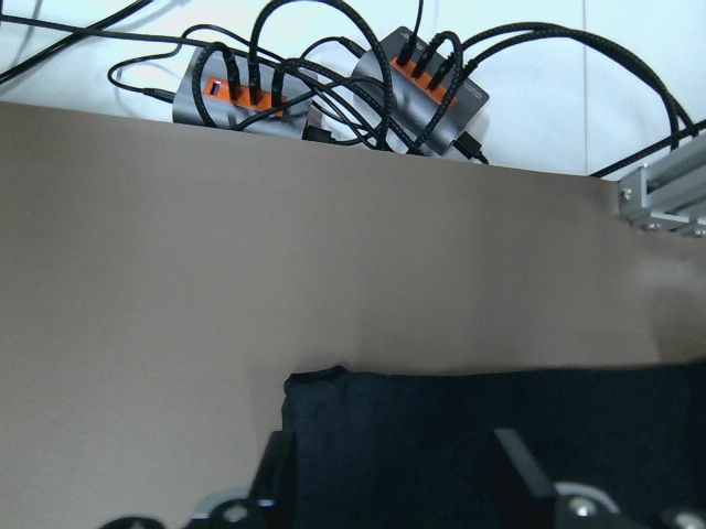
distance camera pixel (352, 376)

Around 0.260 m.

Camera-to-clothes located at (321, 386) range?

It's 0.257 m away.

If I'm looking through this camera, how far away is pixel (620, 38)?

Pixel (620, 38) sits about 0.421 m away.

